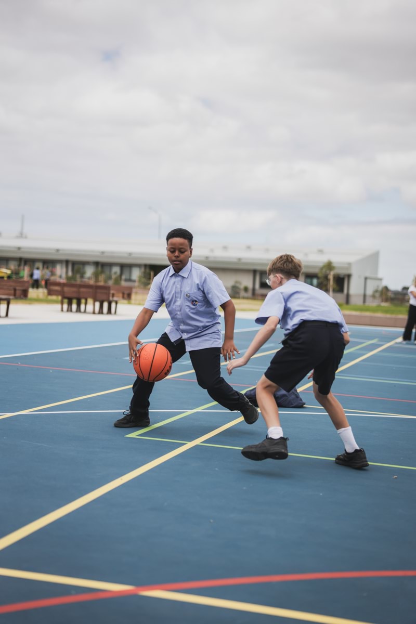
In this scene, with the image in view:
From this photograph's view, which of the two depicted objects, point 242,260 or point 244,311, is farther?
point 242,260

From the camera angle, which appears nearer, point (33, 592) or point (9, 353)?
point (33, 592)

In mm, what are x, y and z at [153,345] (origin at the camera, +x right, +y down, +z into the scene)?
(-541, 329, 7359)

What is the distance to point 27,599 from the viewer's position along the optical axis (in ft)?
10.8

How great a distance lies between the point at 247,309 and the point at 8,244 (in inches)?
1503

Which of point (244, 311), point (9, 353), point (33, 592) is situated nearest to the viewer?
point (33, 592)

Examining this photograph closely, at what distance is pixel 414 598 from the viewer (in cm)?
349

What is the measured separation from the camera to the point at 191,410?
27.7 ft

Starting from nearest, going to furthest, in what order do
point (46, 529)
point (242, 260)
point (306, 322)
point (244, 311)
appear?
point (46, 529) → point (306, 322) → point (244, 311) → point (242, 260)

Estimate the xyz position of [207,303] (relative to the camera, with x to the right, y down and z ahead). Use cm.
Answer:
(-1, -8, 696)

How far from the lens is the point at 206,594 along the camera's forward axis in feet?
11.2

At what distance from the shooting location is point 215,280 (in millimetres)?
6891

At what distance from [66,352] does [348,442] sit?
915cm

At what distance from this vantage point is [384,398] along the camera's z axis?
34.5 ft

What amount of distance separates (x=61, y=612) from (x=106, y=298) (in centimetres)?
2570

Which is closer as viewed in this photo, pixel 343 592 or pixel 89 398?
pixel 343 592

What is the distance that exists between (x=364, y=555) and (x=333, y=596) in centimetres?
62

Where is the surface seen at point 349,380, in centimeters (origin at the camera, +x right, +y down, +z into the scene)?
(239, 116, 1252)

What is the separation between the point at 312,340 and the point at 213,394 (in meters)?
1.56

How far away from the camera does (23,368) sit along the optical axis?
11.3m

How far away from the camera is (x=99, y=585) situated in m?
3.46

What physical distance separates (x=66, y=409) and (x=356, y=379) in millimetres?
6302

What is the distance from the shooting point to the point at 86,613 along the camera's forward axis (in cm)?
319
